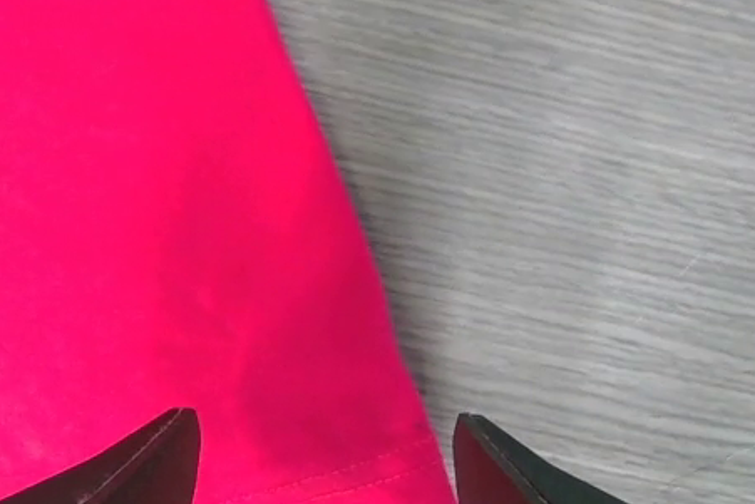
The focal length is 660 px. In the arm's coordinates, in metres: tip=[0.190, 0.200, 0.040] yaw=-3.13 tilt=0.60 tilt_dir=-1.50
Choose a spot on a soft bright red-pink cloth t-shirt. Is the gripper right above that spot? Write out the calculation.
Soft bright red-pink cloth t-shirt: pixel (76, 223)
Going straight down, the gripper lands at: (327, 395)
Offset right in the image ≈ -0.062 m
Offset up in the image ≈ 0.044 m
Image right, in the arm's axes = (cos(yaw), sin(yaw)) = (cos(-3.13), sin(-3.13)) = (-1.000, -0.012)
Image up, in the arm's axes = (-sin(yaw), cos(yaw)) = (0.012, -1.000)
Move = offset right · image right + offset up · image up = -0.062 · (-1.000, -0.012) + 0.044 · (0.012, -1.000) = (0.063, -0.043) m
New position = tip + move = (0.190, 0.200) + (0.063, -0.043) = (0.253, 0.157) m
Length of the move = √(0.063² + (-0.043)²) = 0.076 m
Lined up (within 0.02 m)? 0.076 ≥ 0.02, so no
